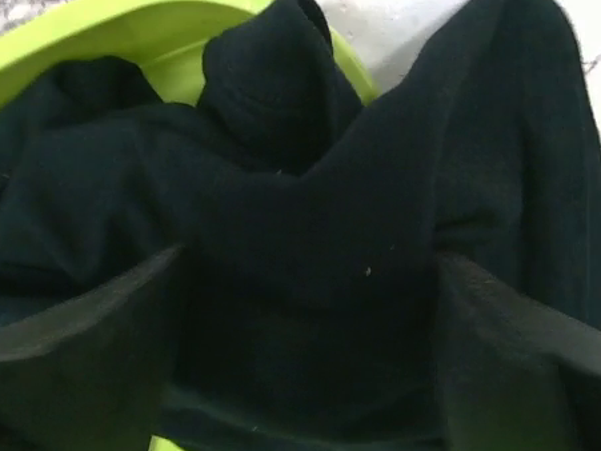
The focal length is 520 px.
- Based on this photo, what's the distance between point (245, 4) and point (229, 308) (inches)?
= 3.3
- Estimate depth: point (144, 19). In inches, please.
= 6.4
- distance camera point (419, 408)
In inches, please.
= 5.6
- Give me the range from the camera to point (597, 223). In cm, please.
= 16.2
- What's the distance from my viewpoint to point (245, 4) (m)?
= 0.142
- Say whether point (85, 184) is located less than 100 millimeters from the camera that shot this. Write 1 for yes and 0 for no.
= 0
